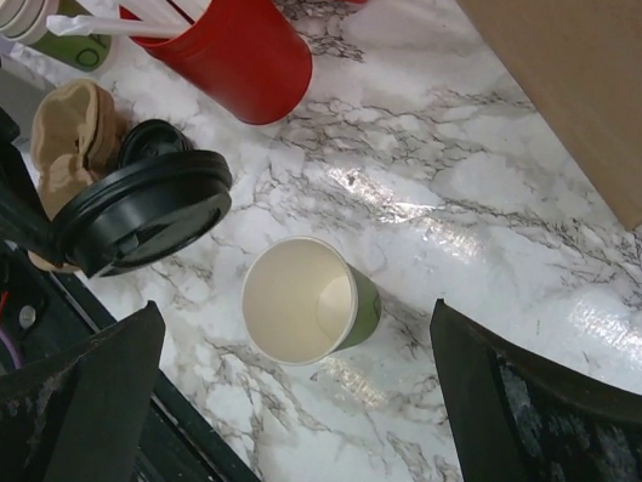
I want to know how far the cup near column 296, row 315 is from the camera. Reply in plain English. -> The depth of the cup near column 296, row 315 is 16.2 inches.
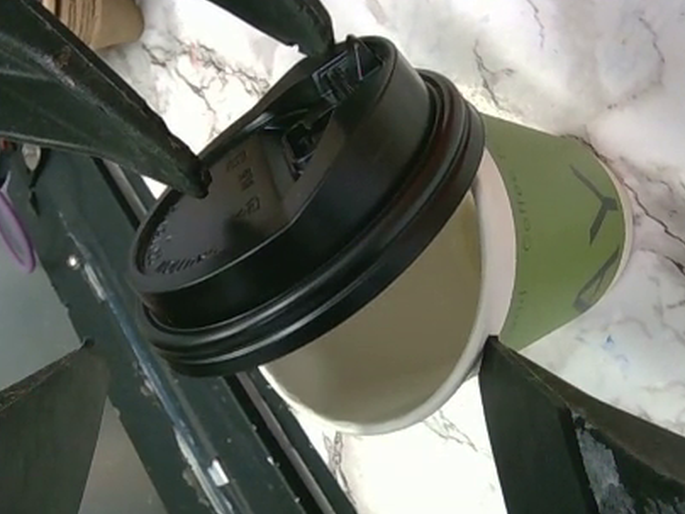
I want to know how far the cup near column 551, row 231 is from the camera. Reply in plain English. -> The depth of the cup near column 551, row 231 is 6.8 inches.
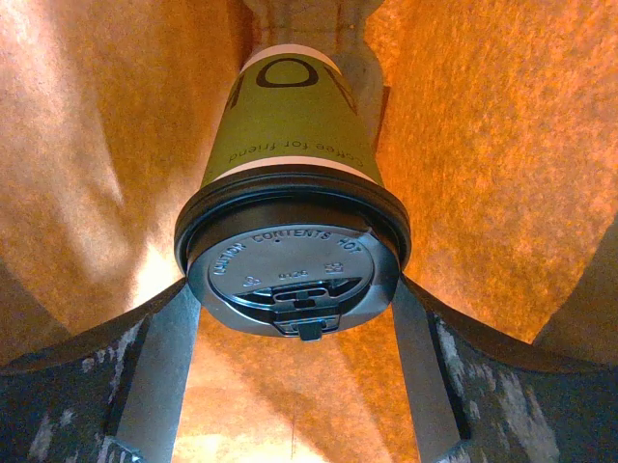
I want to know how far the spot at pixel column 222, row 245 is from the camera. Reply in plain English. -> The depth of the spot at pixel column 222, row 245 is 4.4 inches.
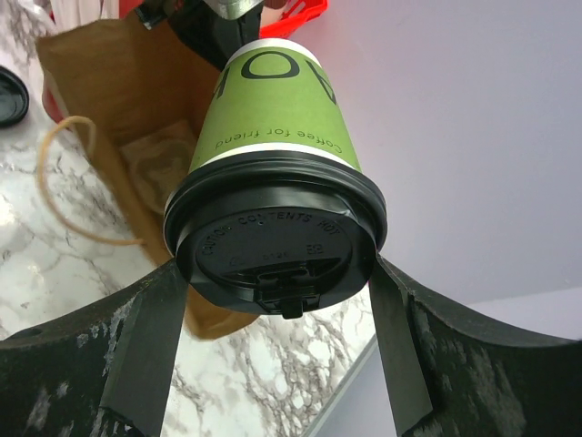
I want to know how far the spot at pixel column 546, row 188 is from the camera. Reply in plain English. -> The depth of the spot at pixel column 546, row 188 is 22.3 inches.
